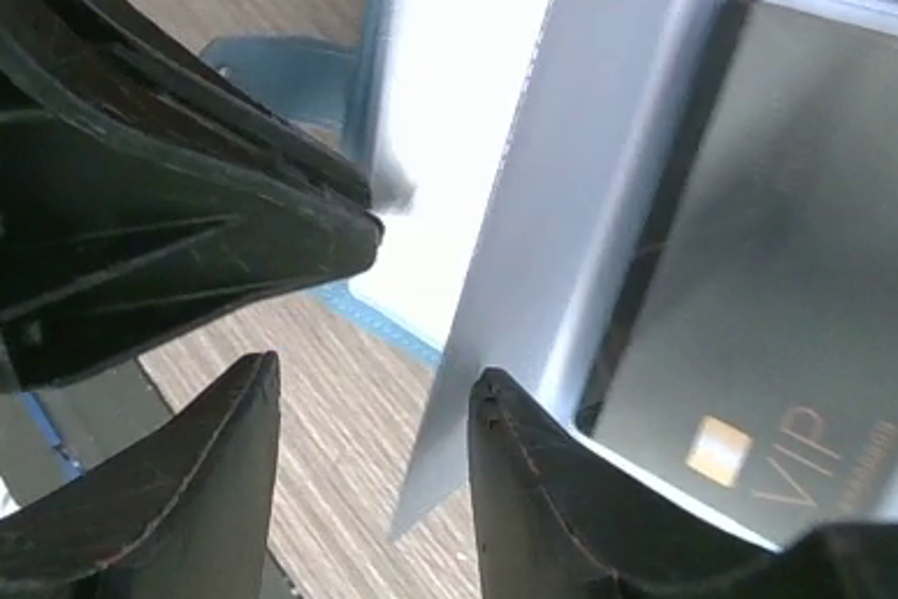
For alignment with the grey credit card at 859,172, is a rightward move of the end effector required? yes
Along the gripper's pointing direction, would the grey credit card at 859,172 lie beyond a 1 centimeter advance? yes
